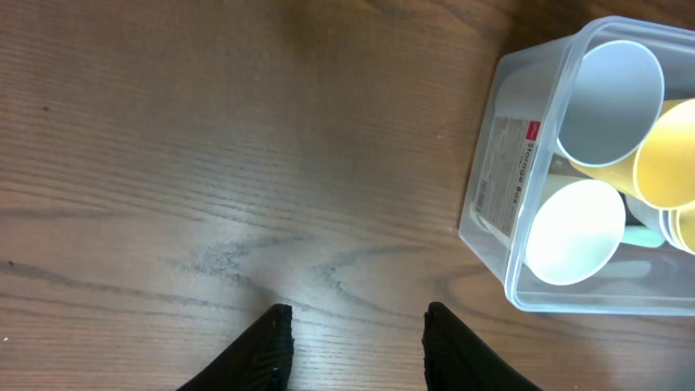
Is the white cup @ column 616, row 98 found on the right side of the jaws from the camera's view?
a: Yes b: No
a
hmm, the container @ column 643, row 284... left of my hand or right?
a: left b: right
b
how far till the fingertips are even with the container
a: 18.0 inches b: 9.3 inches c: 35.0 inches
b
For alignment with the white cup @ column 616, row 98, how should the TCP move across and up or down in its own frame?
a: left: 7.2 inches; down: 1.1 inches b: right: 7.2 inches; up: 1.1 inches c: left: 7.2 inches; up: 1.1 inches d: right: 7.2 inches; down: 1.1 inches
b
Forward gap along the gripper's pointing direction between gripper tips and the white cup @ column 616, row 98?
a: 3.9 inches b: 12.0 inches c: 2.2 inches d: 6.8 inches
d
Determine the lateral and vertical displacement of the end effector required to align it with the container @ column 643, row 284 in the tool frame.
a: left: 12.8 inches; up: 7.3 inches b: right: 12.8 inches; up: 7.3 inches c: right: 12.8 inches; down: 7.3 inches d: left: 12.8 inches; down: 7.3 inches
c
